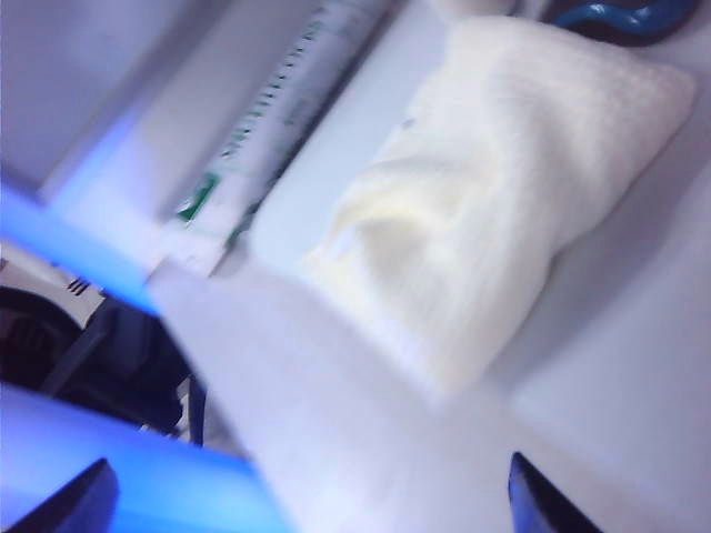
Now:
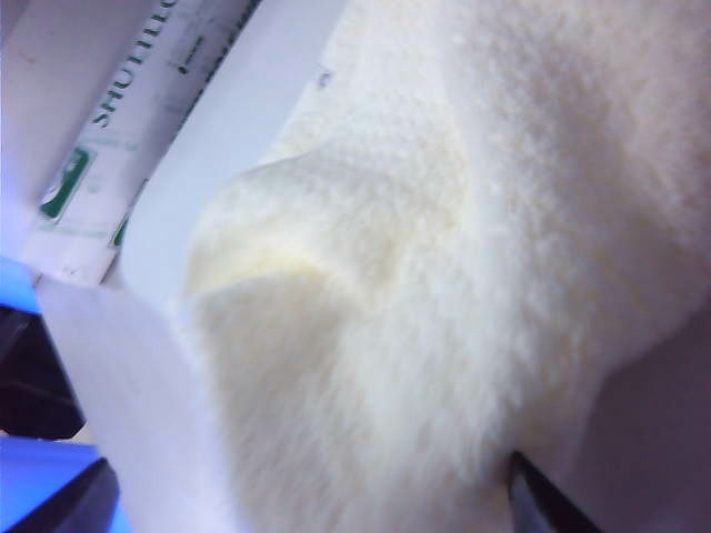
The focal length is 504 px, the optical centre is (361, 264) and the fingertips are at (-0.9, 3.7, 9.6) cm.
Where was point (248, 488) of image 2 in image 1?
[385, 302]
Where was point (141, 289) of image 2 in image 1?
[269, 258]
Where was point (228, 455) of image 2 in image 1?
[373, 289]
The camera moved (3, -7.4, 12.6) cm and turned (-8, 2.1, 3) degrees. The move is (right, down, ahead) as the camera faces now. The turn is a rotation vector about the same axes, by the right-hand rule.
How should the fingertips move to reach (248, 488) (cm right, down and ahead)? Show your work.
Same point in image 1: (385, 302)
Lens distortion: small
Corrected for the turn = (385, 302) rotated by (8, -2.1, -3) degrees = (367, 231)
Shift in y = 231 - 488 = -257 px
Pixels from centre = 231 - 264 = -33 px
Depth = (focal length × move down - pixels from centre × move ahead) / shift = (504 × (-7.4) - (-33) × 12.6) / (-257) = (-3729.6 - (-415.8)) / (-257) = -3313.8 / (-257) = 12.9 cm
Right of the camera = (x - centre x) × depth / focal length = (248 - 361) × 12.9 / 504 = -2.9 cm
Down from the camera = (y - centre y) × depth / focal length = (488 - 264) × 12.9 / 504 = 5.7 cm
Offset = (right, down, depth) - fingertips = (-2.9, 5.7, 12.9) - (-0.9, 3.7, 9.6) = (-2.0, 2.0, 3.3) cm
If I closed now, would that point be between the fingertips? no
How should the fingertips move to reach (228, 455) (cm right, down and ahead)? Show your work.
Same point in image 1: (373, 289)
Lens distortion: small
Corrected for the turn = (373, 289) rotated by (8, -2.1, -3) degrees = (354, 218)
Shift in y = 218 - 455 = -237 px
Pixels from centre = 218 - 264 = -46 px
Depth = (focal length × move down - pixels from centre × move ahead) / shift = (504 × (-7.4) - (-46) × 12.6) / (-237) = (-3729.6 - (-579.6)) / (-237) = -3150 / (-237) = 13.3 cm
Right of the camera = (x - centre x) × depth / focal length = (228 - 361) × 13.3 / 504 = -3.5 cm
Down from the camera = (y - centre y) × depth / focal length = (455 - 264) × 13.3 / 504 = 5.0 cm
Offset = (right, down, depth) - fingertips = (-3.5, 5.0, 13.3) - (-0.9, 3.7, 9.6) = (-2.6, 1.3, 3.7) cm
If I closed now, would that point be between the fingertips? no
